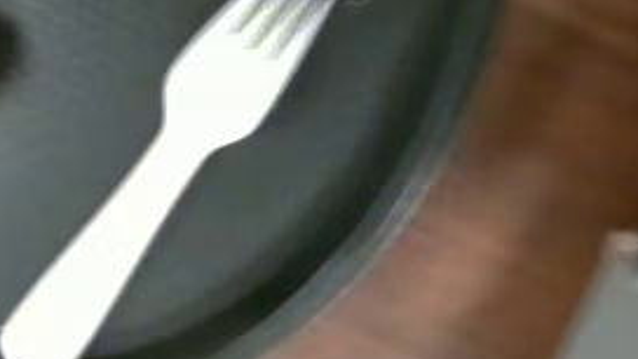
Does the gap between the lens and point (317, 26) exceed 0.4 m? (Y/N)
N
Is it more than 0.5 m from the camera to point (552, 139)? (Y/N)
N
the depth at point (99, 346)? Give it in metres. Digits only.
0.257
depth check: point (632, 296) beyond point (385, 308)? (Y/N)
N
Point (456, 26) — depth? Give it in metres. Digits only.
0.196
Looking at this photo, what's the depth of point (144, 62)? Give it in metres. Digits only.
0.225
